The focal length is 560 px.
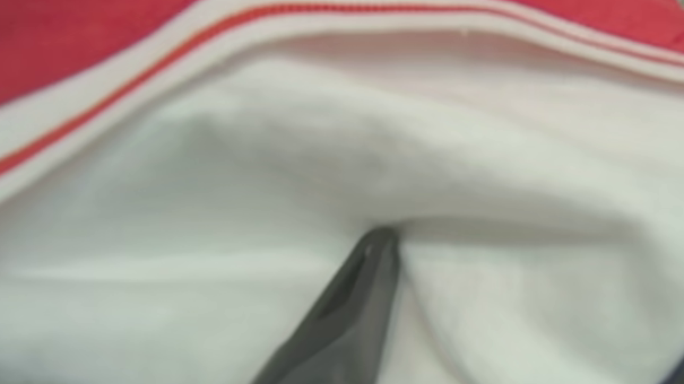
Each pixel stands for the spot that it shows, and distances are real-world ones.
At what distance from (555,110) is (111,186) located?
0.230 ft

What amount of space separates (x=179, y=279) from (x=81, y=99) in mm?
32

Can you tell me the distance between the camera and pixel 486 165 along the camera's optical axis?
0.259ft

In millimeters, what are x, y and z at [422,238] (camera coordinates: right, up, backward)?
(13, -8, -93)

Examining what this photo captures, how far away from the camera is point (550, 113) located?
0.083m

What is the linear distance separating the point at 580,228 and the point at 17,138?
0.289 ft

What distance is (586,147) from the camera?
0.254 feet

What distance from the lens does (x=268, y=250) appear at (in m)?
0.101

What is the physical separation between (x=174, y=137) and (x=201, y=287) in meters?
0.026

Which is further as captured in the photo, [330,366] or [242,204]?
[242,204]

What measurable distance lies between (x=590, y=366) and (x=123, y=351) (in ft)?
0.239

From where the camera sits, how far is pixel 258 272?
0.329 feet

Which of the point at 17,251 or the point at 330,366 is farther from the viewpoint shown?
the point at 17,251

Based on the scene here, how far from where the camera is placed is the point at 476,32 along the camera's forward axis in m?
0.088

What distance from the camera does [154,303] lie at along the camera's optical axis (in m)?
0.100

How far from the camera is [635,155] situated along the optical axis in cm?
7.6

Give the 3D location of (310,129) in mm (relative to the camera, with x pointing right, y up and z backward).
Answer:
(-4, 9, -87)

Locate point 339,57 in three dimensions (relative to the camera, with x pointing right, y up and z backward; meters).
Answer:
(0.000, 0.022, -0.093)

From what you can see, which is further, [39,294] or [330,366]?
[39,294]

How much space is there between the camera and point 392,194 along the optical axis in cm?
8.9
